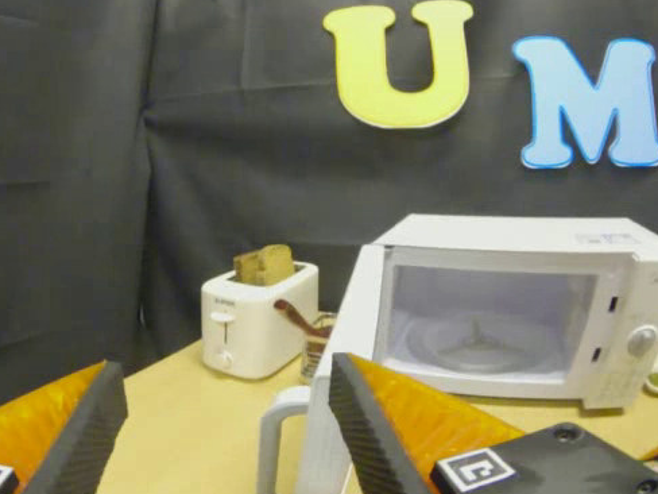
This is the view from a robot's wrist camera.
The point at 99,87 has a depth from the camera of 83.6 centimeters.
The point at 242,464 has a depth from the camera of 45.6 centimeters.
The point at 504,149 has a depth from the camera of 88.4 centimeters.
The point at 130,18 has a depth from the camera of 88.2 centimeters.
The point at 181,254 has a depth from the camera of 107.3 centimeters.
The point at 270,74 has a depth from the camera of 96.2 centimeters.
